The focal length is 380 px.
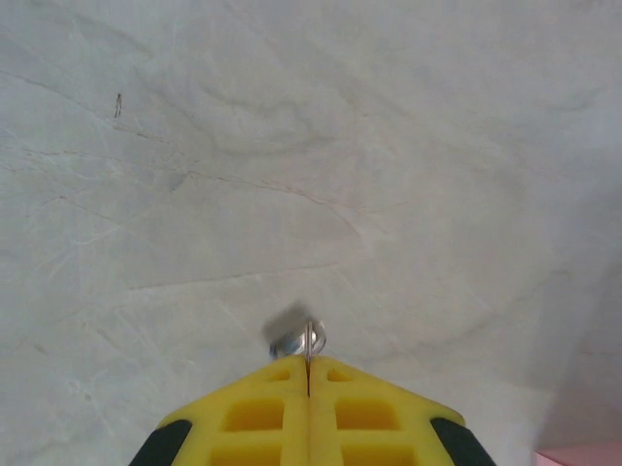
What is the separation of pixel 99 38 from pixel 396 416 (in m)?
0.191

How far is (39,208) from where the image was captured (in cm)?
15.6

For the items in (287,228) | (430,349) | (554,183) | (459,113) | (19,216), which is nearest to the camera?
(19,216)

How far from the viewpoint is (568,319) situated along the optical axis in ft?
0.885

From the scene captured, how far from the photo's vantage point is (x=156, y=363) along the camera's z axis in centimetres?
16.9

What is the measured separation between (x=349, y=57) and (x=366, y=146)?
0.052 meters

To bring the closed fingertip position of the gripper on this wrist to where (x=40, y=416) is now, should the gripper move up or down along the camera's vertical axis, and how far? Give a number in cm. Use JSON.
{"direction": "down", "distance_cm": 3.8}

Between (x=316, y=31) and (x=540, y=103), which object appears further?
(x=540, y=103)

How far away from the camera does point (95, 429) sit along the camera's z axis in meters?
0.158

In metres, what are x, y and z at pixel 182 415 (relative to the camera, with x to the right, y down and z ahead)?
(-0.021, 0.031, 0.065)

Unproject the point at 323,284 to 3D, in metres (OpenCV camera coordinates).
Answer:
(0.009, 0.027, 0.201)

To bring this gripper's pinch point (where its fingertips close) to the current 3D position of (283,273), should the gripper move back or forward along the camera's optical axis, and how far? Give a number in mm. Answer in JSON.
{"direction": "forward", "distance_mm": 101}

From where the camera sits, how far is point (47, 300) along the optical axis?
0.155m

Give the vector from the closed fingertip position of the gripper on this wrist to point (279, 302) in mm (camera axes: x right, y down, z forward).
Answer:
(-14, -1, 99)

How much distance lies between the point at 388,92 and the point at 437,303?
12.9cm

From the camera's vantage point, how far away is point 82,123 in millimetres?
164

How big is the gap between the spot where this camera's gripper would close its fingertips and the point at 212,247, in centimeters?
10.4

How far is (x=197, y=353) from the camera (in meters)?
0.176

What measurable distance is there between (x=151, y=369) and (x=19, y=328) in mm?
54

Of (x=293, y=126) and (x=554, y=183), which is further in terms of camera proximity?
(x=554, y=183)

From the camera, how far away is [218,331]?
7.08 inches

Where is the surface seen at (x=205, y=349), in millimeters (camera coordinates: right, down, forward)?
(-47, 54, 177)

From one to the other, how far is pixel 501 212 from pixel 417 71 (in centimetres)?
10.8

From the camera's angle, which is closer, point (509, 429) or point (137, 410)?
point (137, 410)

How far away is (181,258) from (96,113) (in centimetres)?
7.4

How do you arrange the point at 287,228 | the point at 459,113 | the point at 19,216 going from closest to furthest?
the point at 19,216, the point at 287,228, the point at 459,113

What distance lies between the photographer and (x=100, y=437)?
0.159m
